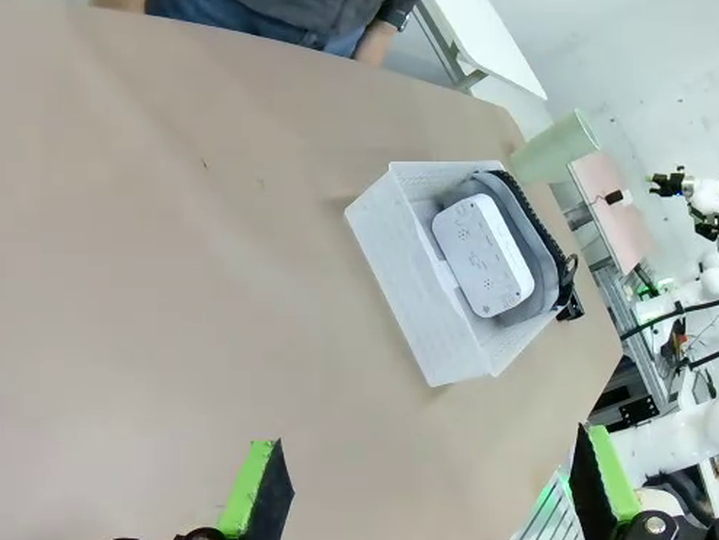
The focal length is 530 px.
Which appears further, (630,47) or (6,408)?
(630,47)

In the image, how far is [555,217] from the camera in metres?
1.005

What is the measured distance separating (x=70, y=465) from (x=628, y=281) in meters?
2.414

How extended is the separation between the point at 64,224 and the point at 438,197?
464 millimetres

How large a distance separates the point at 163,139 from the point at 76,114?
0.075 meters

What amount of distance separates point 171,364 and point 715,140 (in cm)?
288.7

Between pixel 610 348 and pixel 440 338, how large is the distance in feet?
2.119

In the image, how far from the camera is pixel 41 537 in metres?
0.213

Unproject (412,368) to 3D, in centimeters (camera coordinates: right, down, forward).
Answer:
(5.0, 9.3, 48.8)

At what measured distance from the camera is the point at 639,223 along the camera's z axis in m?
2.458

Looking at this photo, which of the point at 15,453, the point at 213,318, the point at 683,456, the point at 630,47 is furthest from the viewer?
the point at 630,47

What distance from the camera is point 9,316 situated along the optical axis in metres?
0.253

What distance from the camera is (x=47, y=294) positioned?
27.5 centimetres

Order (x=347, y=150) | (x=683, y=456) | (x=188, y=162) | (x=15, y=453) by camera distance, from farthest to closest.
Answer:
(x=683, y=456), (x=347, y=150), (x=188, y=162), (x=15, y=453)

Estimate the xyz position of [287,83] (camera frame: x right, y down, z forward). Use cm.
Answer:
(-7.9, -20.0, 54.0)

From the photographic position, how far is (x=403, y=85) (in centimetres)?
75.1

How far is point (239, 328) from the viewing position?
370mm

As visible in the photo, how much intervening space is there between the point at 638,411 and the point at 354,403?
2.249m

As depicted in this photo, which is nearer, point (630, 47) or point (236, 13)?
point (236, 13)

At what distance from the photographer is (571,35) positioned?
8.448 ft

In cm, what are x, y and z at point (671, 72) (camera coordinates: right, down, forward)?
(163.1, -106.6, 231.2)

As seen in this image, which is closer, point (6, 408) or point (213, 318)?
point (6, 408)

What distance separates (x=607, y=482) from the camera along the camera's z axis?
0.103 m
